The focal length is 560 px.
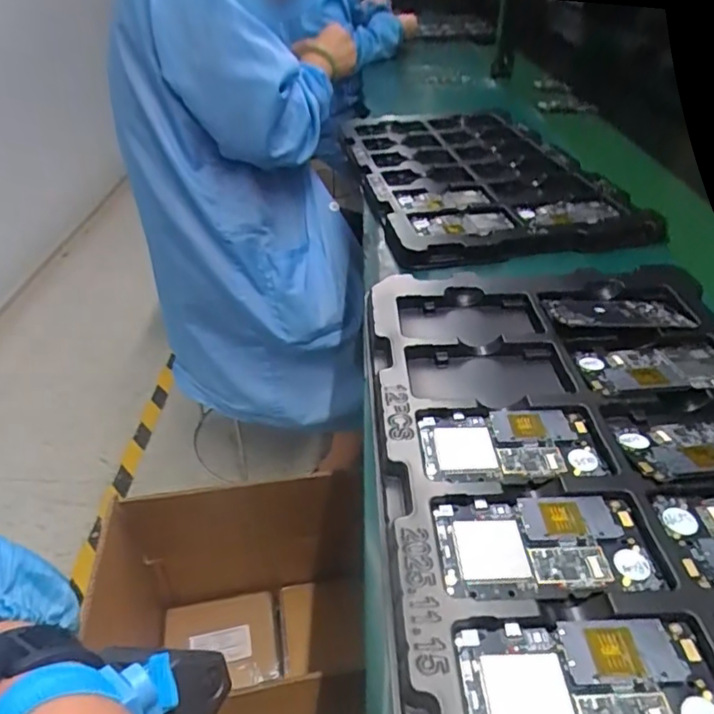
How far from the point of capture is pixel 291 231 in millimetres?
1050

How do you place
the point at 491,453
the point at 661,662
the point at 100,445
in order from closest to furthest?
the point at 661,662
the point at 491,453
the point at 100,445

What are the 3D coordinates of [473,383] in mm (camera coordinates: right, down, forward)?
(102, 24, 495)

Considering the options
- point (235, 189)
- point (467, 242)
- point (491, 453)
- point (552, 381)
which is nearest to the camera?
point (491, 453)

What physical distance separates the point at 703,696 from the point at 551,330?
1.022 ft

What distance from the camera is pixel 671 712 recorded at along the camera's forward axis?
27.6cm

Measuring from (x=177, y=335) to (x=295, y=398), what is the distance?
284mm

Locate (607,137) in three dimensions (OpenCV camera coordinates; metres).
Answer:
(0.516, -0.453, 1.163)

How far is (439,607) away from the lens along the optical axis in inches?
12.36

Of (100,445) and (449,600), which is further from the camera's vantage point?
(100,445)

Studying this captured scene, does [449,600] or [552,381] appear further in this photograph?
[552,381]

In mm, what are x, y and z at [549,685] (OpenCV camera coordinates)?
(97, 166, 285)

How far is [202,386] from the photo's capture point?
47.00 inches

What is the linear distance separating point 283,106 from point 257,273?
27.5 cm

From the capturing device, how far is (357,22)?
196.1 cm

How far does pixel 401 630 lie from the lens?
0.30 m

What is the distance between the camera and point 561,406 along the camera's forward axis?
1.473 feet

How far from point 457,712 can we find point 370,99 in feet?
6.23

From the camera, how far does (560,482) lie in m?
0.39

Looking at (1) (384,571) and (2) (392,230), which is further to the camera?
(2) (392,230)

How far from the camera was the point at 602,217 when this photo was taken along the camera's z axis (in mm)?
735

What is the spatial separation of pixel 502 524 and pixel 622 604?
0.258 feet

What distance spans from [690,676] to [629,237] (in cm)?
52.3
